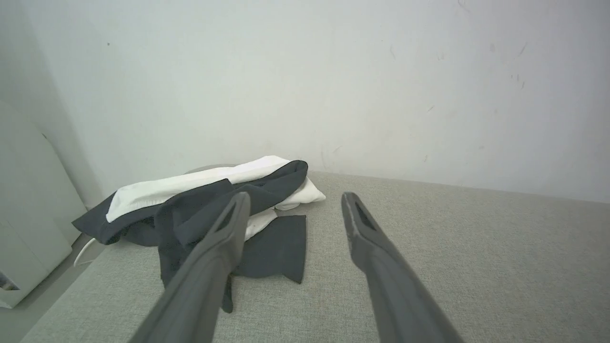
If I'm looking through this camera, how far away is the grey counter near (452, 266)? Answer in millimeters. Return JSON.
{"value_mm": 271}
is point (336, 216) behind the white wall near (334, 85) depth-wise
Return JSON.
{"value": false}
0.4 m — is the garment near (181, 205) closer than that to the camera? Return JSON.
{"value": true}
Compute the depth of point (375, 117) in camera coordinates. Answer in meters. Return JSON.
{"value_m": 0.567}
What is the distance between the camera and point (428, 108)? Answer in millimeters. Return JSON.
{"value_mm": 542}
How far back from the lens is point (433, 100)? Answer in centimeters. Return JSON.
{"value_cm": 53.2}
